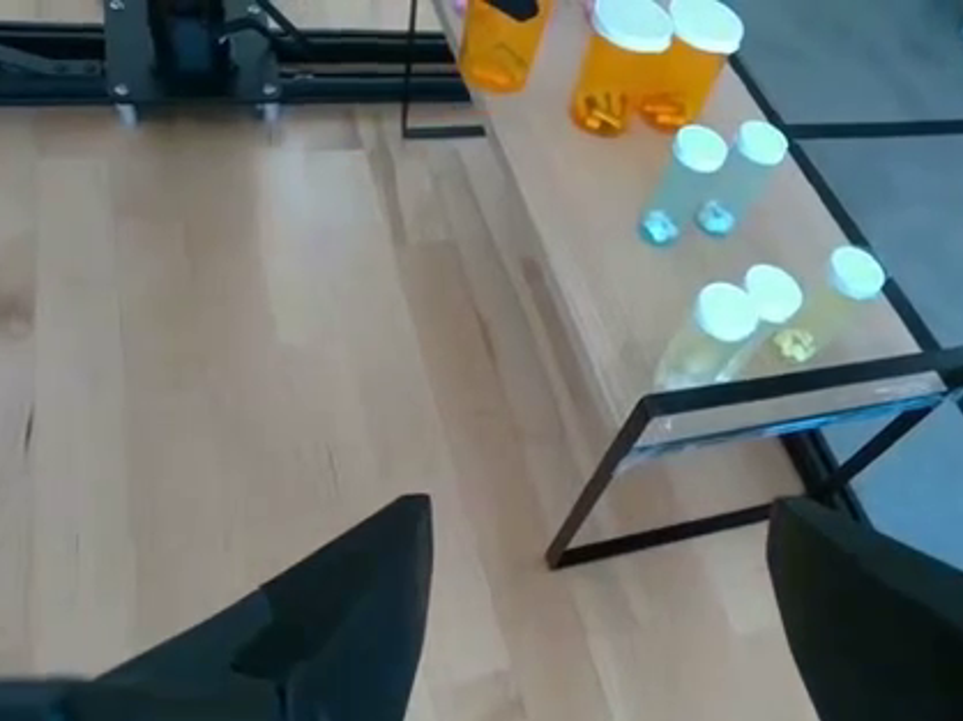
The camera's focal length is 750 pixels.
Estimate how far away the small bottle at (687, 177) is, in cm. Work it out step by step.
Physical size ≈ 6.5 cm
Edges: (660, 244), (708, 130)
Apparent size = √((708 − 660)² + (244 − 130)²) = 124 px
Distance from the camera = focal length × physical size / apparent size = 750 × 6.5 / 124 = 39.3 cm
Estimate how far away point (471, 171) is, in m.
0.632
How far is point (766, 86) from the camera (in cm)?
244.4
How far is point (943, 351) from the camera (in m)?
0.380
